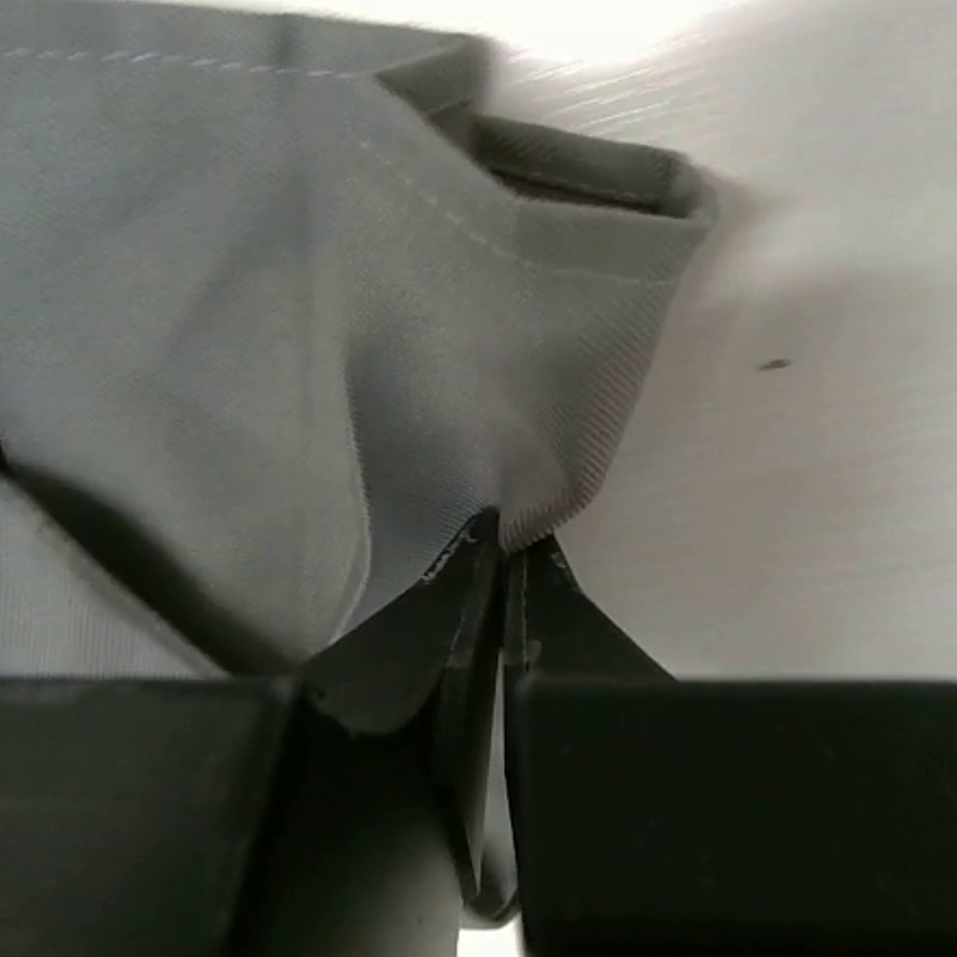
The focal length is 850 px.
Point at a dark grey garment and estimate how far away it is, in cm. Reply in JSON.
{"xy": [224, 312], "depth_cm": 13.3}
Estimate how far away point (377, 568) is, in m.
0.148
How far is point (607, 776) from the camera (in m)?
0.033
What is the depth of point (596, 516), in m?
0.148
